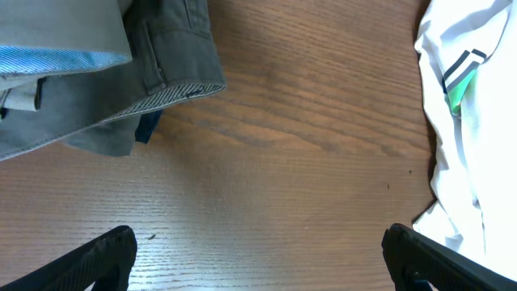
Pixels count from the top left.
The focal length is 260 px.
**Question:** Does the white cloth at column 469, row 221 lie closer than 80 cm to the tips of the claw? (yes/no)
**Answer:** yes

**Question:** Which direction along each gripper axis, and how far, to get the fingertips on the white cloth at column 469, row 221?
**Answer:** 26.9 cm to the right, then 16.2 cm down, then 18.6 cm forward

